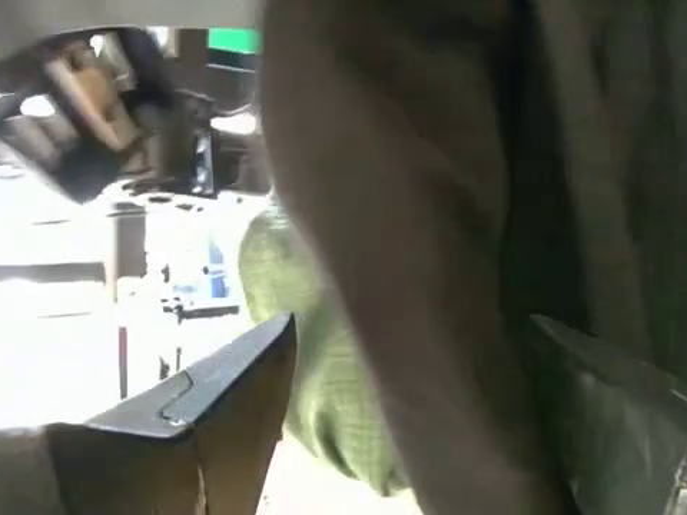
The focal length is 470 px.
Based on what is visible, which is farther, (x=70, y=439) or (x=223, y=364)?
(x=223, y=364)

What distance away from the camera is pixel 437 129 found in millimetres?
116

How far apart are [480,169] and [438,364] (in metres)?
0.050

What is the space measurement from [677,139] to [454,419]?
0.113m

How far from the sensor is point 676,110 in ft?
0.456

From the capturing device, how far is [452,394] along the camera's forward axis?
106 millimetres

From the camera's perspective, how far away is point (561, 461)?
0.304 feet

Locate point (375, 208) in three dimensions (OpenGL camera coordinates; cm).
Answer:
(0.8, 1.2, -11.0)

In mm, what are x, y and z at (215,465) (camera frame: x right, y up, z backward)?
(-18, -29, -65)

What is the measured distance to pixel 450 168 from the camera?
11.6 cm

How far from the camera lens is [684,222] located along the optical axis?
138 mm

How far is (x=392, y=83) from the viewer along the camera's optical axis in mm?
115

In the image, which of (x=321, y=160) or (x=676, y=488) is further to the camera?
(x=321, y=160)

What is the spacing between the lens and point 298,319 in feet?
0.801

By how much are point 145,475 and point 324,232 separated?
6.8 centimetres

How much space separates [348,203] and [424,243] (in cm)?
2.1

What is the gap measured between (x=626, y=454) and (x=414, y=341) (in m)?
0.048

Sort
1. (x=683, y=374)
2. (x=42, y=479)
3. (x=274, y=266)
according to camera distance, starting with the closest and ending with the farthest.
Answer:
(x=42, y=479) < (x=683, y=374) < (x=274, y=266)

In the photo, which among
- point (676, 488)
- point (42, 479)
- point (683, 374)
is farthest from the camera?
point (683, 374)

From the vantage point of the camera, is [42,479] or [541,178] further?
[541,178]

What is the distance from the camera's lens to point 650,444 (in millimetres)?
65

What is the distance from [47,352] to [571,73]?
2.940 metres

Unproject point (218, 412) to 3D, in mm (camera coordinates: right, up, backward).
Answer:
(-18, -22, -66)
